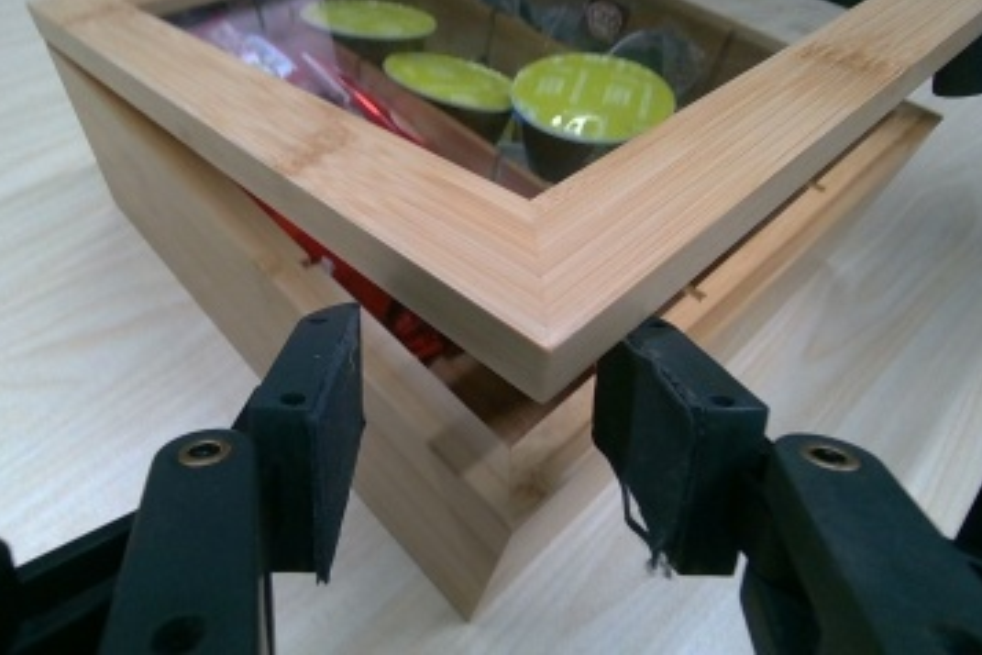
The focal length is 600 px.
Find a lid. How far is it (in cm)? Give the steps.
Pixel: (592, 97)
Opposite edges: (513, 97), (672, 97)
Apparent span = 672 - 513 = 159 px
True span ≈ 5.2 cm
Depth = focal length · true span / apparent span = 600 · 5.2 / 159 = 19.6 cm
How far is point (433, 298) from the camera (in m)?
0.088
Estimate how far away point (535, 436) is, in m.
0.124
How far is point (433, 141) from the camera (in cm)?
19.2
